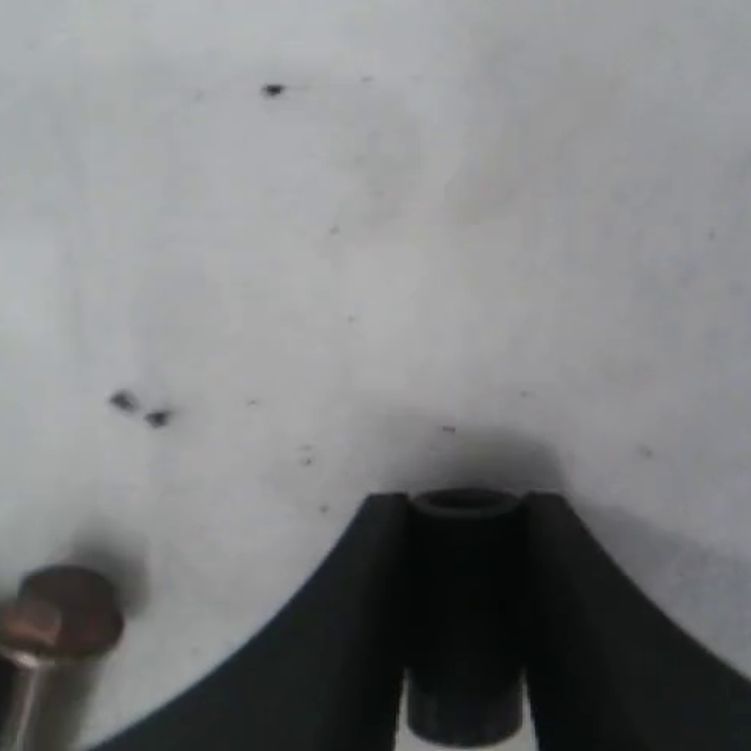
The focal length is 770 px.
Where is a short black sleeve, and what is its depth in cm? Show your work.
Pixel: (463, 610)
Opposite edges: (412, 617), (519, 618)
Span in the image = sqrt((519 - 412)^2 + (618 - 617)^2) = 107 px
True span ≈ 1.5 cm
Depth = focal length * true span / span in the image = 770 * 1.5 / 107 = 10.8 cm
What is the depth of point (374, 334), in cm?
12.4
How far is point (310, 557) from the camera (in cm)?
12.6
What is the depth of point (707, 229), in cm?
11.5
